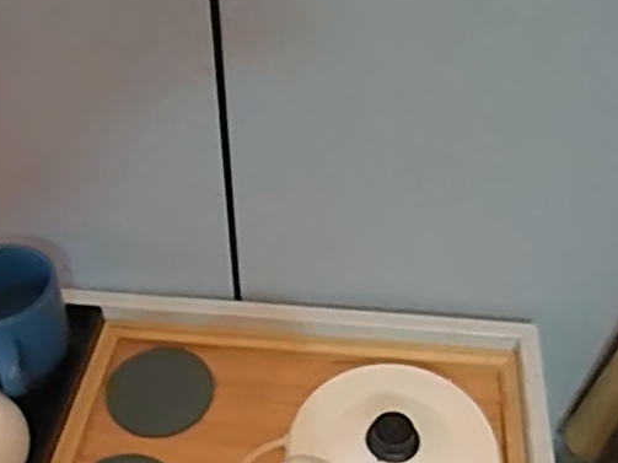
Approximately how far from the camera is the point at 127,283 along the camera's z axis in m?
0.677

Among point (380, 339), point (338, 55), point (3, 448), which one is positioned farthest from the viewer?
point (380, 339)

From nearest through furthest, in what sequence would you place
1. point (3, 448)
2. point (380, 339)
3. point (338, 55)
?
1. point (3, 448)
2. point (338, 55)
3. point (380, 339)

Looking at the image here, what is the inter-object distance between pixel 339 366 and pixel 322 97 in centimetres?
21.1

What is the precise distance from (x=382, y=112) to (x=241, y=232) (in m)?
0.145

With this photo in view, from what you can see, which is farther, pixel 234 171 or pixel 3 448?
pixel 234 171

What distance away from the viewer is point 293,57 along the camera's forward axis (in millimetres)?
581

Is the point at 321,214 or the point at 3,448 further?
the point at 321,214

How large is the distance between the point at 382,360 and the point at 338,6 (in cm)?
27.0

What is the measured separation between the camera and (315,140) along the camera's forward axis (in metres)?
0.632

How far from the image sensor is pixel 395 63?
608 mm

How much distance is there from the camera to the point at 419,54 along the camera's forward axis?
1.994 ft

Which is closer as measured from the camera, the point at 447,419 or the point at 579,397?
the point at 447,419

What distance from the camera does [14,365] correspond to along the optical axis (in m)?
0.562

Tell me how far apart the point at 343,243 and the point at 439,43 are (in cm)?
17.7

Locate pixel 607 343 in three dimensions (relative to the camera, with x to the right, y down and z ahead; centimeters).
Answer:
(24.2, 9.1, 67.1)

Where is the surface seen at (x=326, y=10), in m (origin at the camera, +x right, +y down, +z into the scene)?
(0.012, -0.151, 0.566)

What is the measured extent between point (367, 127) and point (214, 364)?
8.84 inches

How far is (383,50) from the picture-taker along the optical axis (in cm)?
60.1

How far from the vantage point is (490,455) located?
1.944 feet

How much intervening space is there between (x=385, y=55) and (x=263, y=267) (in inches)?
7.63

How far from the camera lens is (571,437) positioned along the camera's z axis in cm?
71.3

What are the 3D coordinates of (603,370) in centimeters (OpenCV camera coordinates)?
(23.8, 11.2, 66.6)
